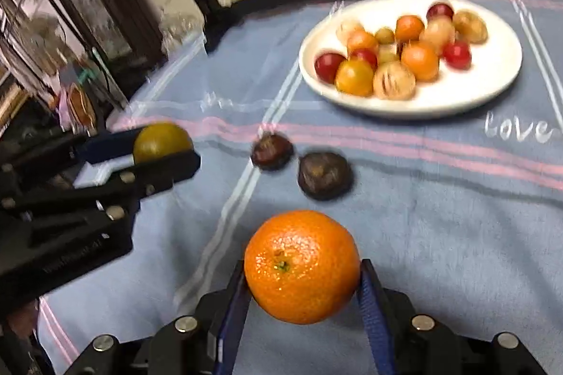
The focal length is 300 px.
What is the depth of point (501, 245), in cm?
17.1
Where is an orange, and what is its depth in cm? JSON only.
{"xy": [300, 259], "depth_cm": 9.9}
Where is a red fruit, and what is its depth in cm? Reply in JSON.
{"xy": [327, 63], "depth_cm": 28.3}
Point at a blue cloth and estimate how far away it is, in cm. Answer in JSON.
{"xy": [462, 210], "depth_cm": 19.6}
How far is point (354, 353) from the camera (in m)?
0.171
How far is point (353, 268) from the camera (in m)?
0.106
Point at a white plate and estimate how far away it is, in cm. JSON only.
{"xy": [452, 91], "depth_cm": 25.3}
